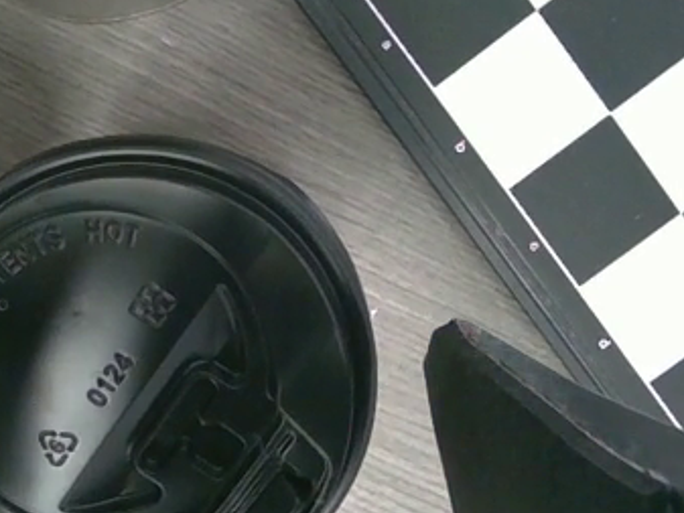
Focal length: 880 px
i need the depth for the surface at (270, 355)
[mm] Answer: 157mm
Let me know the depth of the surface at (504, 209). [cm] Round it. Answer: 26cm
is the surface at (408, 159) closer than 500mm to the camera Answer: Yes
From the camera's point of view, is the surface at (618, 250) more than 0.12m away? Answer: Yes
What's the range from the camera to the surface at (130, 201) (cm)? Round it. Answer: 15cm
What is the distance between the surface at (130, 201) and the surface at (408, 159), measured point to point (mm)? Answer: 139mm
